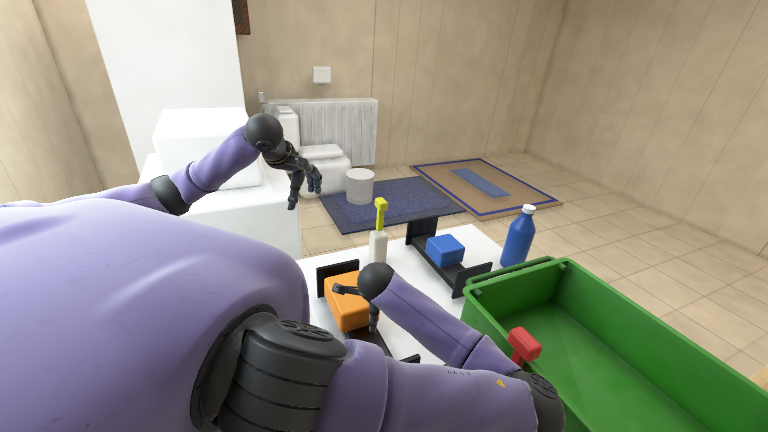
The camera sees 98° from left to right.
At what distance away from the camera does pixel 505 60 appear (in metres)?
4.058

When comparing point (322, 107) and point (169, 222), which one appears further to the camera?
point (322, 107)

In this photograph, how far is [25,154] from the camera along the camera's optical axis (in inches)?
73.55

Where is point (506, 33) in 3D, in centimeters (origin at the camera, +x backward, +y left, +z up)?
(-388.6, -141.7, 211.1)

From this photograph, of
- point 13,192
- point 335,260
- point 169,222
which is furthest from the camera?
point 13,192

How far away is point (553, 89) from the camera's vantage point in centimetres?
437.6

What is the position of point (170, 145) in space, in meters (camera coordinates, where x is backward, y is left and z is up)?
(-1.257, 0.799, 0.264)

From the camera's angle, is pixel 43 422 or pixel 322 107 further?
pixel 322 107

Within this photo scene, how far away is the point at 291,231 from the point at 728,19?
3.954 m

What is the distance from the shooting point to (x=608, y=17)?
3650 millimetres

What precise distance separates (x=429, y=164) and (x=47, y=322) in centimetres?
402.0

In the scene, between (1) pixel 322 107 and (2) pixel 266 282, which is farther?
(1) pixel 322 107

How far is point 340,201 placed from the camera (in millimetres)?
3151

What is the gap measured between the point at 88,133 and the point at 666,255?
4.834m

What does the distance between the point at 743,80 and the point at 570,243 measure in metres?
1.959

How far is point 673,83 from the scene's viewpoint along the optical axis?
322.6 centimetres

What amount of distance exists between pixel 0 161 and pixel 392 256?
6.654ft

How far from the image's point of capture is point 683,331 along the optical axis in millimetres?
2067

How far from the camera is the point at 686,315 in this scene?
7.190 ft

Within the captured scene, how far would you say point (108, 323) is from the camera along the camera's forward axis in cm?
28.2

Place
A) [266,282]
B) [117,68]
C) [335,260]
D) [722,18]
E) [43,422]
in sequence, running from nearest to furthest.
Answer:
[43,422], [266,282], [335,260], [117,68], [722,18]

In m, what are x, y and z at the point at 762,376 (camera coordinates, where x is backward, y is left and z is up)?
(-1.215, -1.369, -0.580)

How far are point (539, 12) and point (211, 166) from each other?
14.891ft
